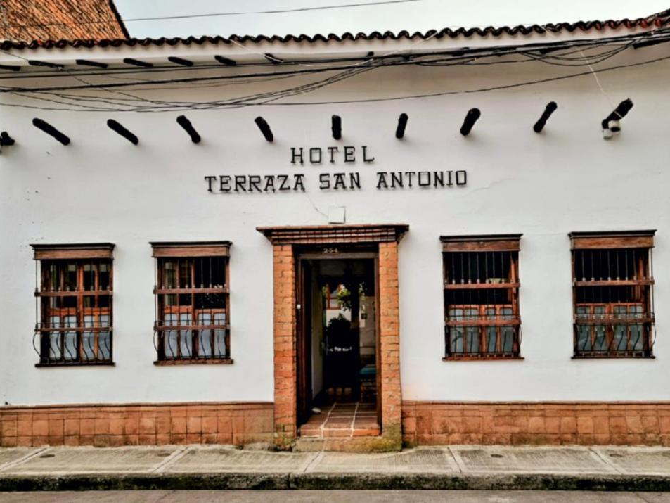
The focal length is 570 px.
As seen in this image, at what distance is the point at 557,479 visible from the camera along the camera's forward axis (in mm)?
6101

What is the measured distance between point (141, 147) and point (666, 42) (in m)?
7.07

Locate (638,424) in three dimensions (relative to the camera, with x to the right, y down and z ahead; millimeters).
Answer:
(3870, 2208, 7148)

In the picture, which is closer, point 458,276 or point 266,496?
point 266,496

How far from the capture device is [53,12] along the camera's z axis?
33.7 feet

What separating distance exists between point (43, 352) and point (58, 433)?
1103mm

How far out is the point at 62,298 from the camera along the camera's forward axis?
7907 mm

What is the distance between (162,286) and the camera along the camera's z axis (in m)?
7.79

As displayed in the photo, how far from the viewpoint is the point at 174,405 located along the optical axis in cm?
764

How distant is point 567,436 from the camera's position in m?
7.22

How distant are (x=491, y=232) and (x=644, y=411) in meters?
2.99

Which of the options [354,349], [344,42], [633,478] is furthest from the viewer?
[354,349]

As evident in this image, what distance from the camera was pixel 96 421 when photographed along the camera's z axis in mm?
7688

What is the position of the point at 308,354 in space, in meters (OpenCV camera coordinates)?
(-0.38, 1.53, 8.51)

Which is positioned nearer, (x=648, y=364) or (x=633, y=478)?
(x=633, y=478)

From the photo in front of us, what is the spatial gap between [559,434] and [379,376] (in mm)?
2405

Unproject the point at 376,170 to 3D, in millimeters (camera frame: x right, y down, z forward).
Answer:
(563, -1090, 7672)

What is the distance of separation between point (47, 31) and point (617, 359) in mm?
10283

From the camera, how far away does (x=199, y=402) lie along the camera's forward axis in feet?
25.0

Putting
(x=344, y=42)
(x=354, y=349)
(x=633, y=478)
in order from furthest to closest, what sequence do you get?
(x=354, y=349) → (x=344, y=42) → (x=633, y=478)

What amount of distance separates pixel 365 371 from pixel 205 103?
4.98 meters

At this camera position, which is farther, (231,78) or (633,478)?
(231,78)

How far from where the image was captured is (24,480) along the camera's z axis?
6554mm
